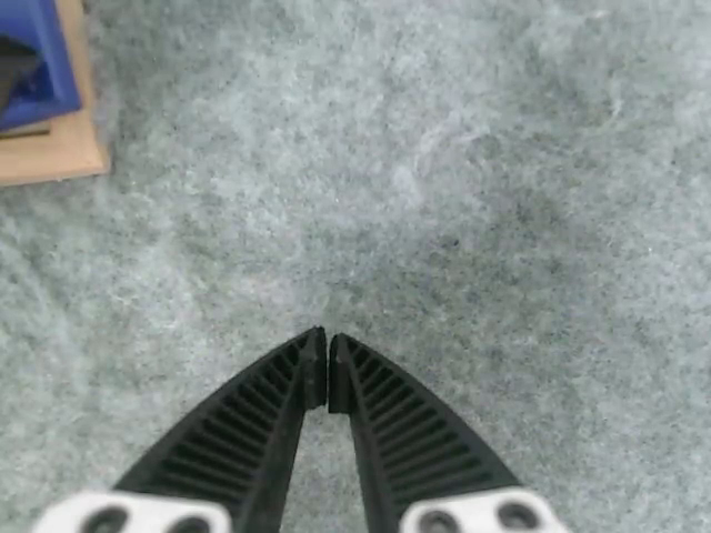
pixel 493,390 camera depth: 6 inches
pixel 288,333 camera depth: 5 inches
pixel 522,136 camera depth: 6 inches
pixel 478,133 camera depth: 6 inches
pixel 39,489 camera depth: 5 inches
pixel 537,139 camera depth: 6 inches
